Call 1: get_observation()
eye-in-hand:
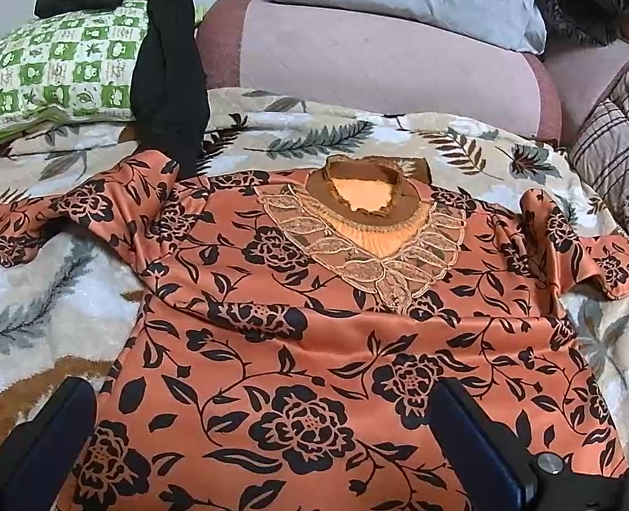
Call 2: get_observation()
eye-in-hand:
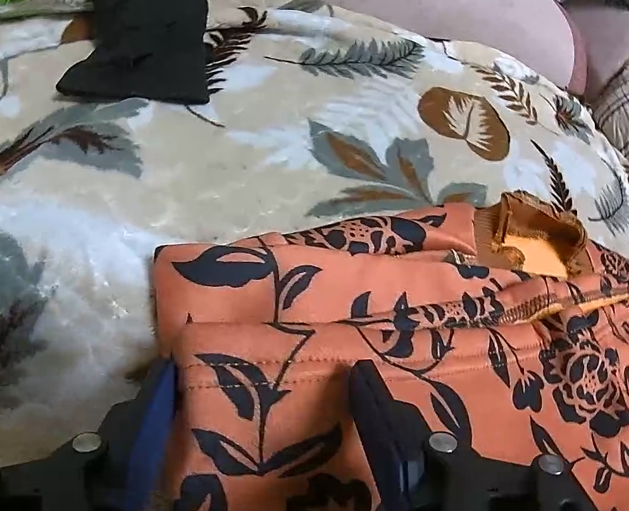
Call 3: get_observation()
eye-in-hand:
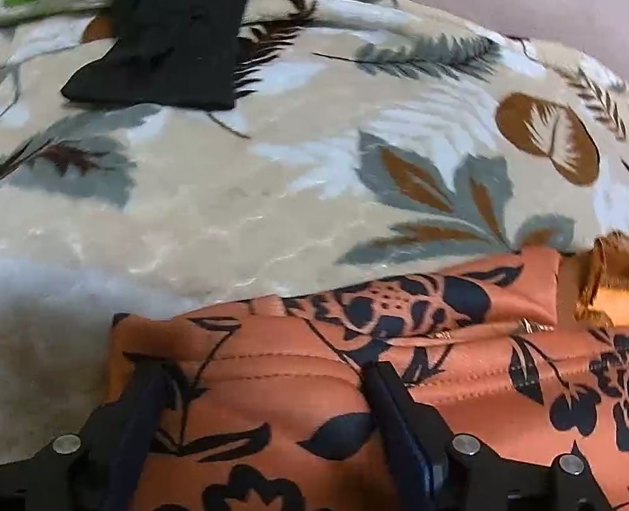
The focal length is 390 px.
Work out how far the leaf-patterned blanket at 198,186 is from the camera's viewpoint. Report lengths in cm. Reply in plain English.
The range from the camera to the leaf-patterned blanket at 198,186 is 18.1 cm.
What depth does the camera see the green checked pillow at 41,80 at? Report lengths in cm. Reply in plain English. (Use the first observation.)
The camera depth at the green checked pillow at 41,80 is 43.6 cm.
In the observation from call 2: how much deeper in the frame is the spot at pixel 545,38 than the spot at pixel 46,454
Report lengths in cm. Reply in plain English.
The depth of the spot at pixel 545,38 exceeds that of the spot at pixel 46,454 by 43.9 cm.
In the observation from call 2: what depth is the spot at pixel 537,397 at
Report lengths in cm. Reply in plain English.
The camera is separated from the spot at pixel 537,397 by 14.7 cm.
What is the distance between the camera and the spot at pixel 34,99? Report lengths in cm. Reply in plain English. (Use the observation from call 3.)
Measured from the camera, the spot at pixel 34,99 is 20.7 cm away.
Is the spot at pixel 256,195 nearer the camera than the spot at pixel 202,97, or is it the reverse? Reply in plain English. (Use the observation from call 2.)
Between the spot at pixel 256,195 and the spot at pixel 202,97, the one more in the foreground is the spot at pixel 256,195.
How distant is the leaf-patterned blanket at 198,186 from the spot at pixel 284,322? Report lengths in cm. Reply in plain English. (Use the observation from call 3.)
A straight line from the spot at pixel 284,322 to the leaf-patterned blanket at 198,186 would be 9.7 cm long.
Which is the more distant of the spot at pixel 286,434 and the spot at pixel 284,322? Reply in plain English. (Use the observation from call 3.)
Between the spot at pixel 284,322 and the spot at pixel 286,434, the one that lies farther from the camera is the spot at pixel 284,322.
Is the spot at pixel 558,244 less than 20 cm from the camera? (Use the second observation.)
no
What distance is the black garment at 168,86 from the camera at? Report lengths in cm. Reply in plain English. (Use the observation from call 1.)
The black garment at 168,86 sits 51.5 cm from the camera.
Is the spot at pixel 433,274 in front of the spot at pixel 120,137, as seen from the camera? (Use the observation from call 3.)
yes
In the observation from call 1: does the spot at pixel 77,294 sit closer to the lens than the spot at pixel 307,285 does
yes
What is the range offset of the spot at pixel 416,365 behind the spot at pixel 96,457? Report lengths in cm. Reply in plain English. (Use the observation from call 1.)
The additional distance from the camera to the spot at pixel 416,365, beyond the spot at pixel 96,457, is 11.3 cm.
